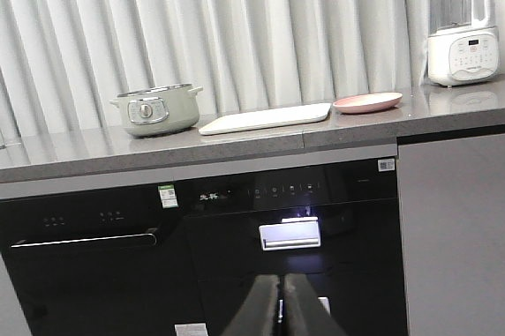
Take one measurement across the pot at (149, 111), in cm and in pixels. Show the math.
Actual size ≈ 25.0 cm
Edge pixels: (121, 115), (197, 105)
Apparent size = √((197 - 121)² + (115 - 105)²) = 77 px
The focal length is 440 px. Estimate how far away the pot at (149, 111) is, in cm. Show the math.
Depth = focal length · actual size / apparent size = 440 · 25.0 / 77 = 142.9 cm
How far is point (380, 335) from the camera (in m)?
1.278
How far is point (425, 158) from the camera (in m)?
1.079
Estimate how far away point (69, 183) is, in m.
1.220
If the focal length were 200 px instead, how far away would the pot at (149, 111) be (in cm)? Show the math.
Depth = focal length · actual size / apparent size = 200 · 25.0 / 77 = 64.9 cm
